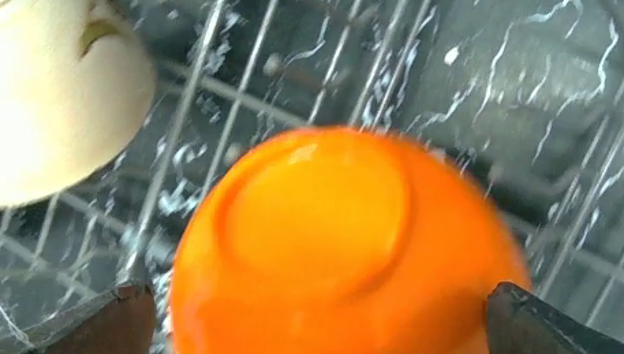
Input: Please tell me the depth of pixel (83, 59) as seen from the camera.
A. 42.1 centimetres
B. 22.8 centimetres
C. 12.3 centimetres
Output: B
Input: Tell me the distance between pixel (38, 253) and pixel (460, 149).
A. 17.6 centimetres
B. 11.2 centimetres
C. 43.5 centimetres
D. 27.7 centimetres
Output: D
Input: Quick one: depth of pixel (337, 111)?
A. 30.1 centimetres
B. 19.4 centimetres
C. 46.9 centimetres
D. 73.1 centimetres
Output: A
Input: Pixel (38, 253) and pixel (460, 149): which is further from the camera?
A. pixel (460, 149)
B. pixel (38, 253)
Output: B
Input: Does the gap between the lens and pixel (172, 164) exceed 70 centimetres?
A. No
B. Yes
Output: A
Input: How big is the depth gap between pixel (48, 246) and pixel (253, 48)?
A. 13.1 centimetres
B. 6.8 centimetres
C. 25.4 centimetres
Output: B
